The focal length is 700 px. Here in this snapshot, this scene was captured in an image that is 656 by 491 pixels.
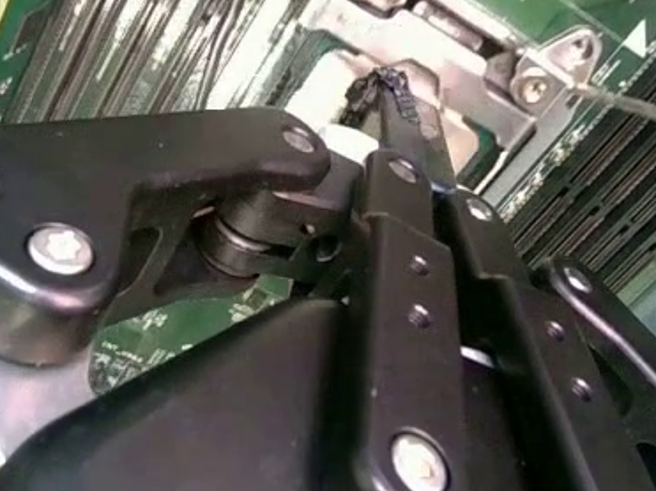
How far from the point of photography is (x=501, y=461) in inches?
3.26

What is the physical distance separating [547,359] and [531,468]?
15 mm

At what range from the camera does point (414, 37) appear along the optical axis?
149mm

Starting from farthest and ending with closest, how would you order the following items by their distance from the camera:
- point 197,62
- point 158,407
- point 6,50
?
point 197,62, point 6,50, point 158,407

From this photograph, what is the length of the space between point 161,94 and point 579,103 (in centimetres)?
9.8

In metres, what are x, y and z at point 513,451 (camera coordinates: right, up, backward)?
(0.022, -0.024, -0.085)

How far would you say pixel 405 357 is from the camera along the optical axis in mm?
78

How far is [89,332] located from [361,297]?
0.105 feet

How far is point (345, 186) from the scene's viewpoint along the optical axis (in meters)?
0.124

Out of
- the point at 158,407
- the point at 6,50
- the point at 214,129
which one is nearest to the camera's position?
the point at 158,407

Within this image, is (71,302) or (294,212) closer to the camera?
(71,302)

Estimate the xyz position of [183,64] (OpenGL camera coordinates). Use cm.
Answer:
(-3.4, 4.2, -15.9)

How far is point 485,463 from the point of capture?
81 mm

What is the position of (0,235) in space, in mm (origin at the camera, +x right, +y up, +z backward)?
(-32, 1, -70)

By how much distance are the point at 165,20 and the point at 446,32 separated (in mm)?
63

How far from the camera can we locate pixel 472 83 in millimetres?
154

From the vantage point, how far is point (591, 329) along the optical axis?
11.8cm

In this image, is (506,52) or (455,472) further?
(506,52)

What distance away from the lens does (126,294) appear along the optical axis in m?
0.099

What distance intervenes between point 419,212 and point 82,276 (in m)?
0.059

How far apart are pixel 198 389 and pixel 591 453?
43 mm

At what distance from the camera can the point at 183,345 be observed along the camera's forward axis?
0.213 m

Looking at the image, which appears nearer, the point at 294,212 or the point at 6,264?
the point at 6,264
